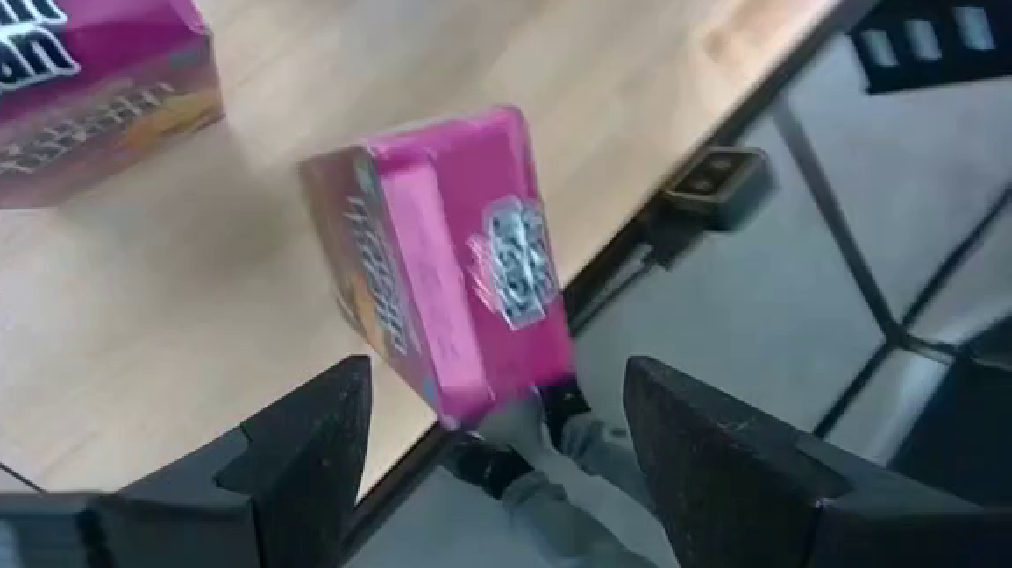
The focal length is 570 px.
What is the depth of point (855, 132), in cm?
163.7
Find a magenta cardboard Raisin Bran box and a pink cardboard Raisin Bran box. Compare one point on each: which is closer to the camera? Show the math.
Magenta cardboard Raisin Bran box: pixel (55, 72), depth: about 10.2 cm
Pink cardboard Raisin Bran box: pixel (425, 195), depth: about 12.9 cm
Compare the depths: 10.2 < 12.9
Closer: magenta cardboard Raisin Bran box
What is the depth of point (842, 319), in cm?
175.2
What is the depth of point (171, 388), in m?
0.24
